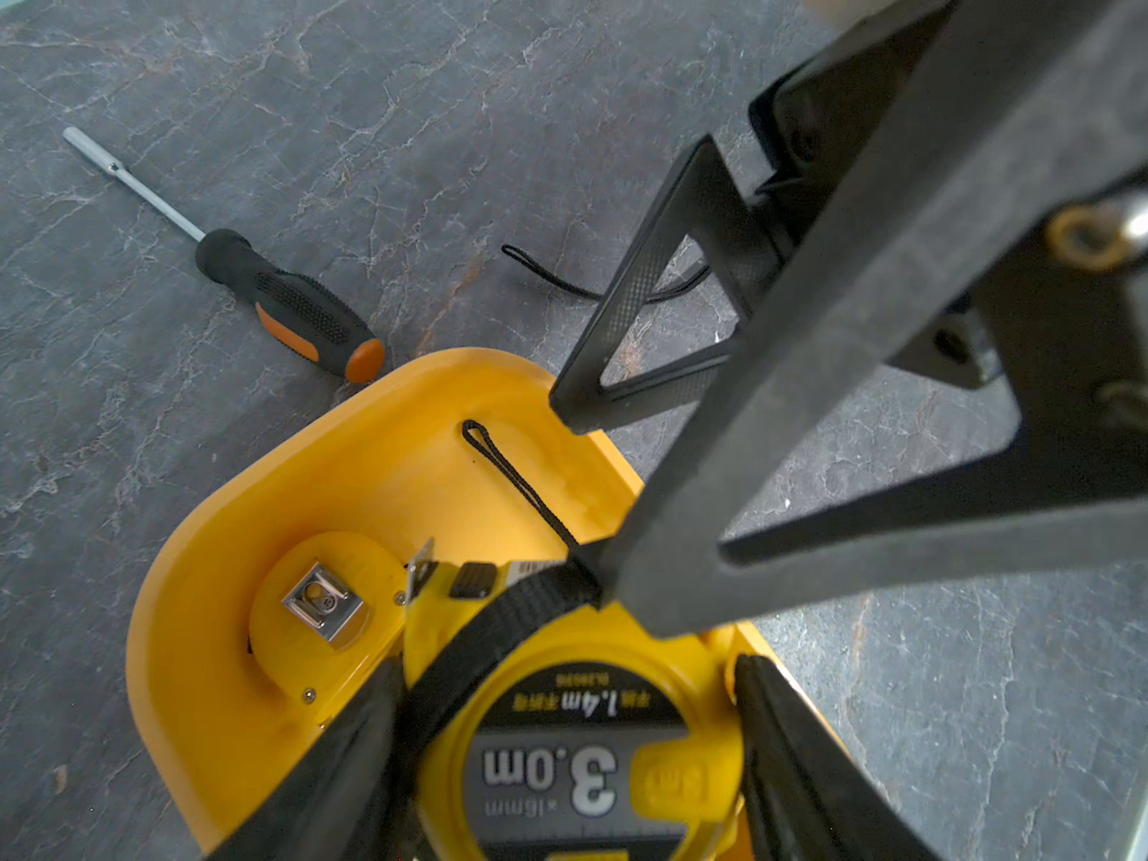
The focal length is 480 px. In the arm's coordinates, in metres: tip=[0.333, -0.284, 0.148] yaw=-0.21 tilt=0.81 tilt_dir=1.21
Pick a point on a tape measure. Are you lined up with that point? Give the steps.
Tape measure: at (588, 758)
Going straight down, the gripper lands at: (570, 689)
Offset right in the picture ~ -0.001 m
Offset up in the picture ~ -0.006 m
Picture right, in the arm's axes = (cos(yaw), sin(yaw)) = (cos(-0.21), sin(-0.21)) = (0.978, -0.208)
Picture up, in the arm's axes = (-sin(yaw), cos(yaw)) = (0.208, 0.978)
Move = offset right * picture right + offset up * picture up = -0.001 * (0.978, -0.208) + (-0.006) * (0.208, 0.978) = (-0.002, -0.006) m
Goal = tip + move = (0.333, -0.284) + (-0.002, -0.006) = (0.331, -0.290) m
Length of the move = sqrt((-0.002)**2 + (-0.006)**2) = 0.006 m
Lined up (within 0.02 m)? 0.006 < 0.02, so yes
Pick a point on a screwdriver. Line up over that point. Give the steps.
Screwdriver: at (301, 312)
Going straight down, the gripper lands at: (570, 689)
Offset right in the picture ~ -0.105 m
Offset up in the picture ~ 0.128 m
Picture right, in the arm's axes = (cos(yaw), sin(yaw)) = (cos(-0.21), sin(-0.21)) = (0.978, -0.208)
Picture up, in the arm's axes = (-sin(yaw), cos(yaw)) = (0.208, 0.978)
Move = offset right * picture right + offset up * picture up = -0.105 * (0.978, -0.208) + 0.128 * (0.208, 0.978) = (-0.076, 0.147) m
Goal = tip + move = (0.333, -0.284) + (-0.076, 0.147) = (0.257, -0.137) m
Length of the move = sqrt((-0.076)**2 + 0.147**2) = 0.165 m
Lined up already (within 0.02 m)? 0.165 >= 0.02, so no
